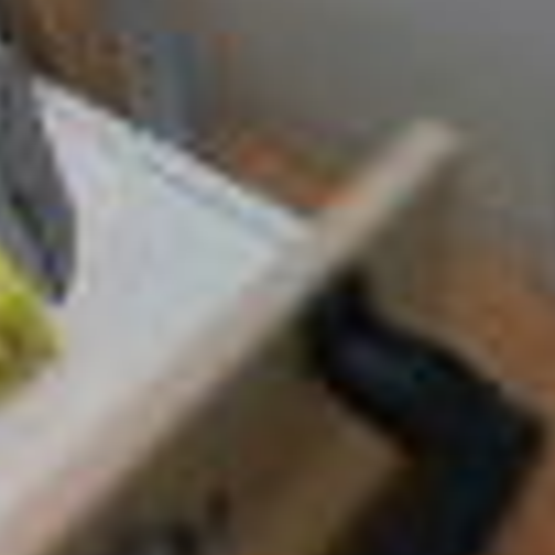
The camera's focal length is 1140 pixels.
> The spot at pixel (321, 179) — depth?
It's roughly 59.6 centimeters from the lens.
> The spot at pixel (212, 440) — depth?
It's roughly 33.5 centimeters from the lens.
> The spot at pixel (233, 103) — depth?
It's roughly 62.1 centimeters from the lens.
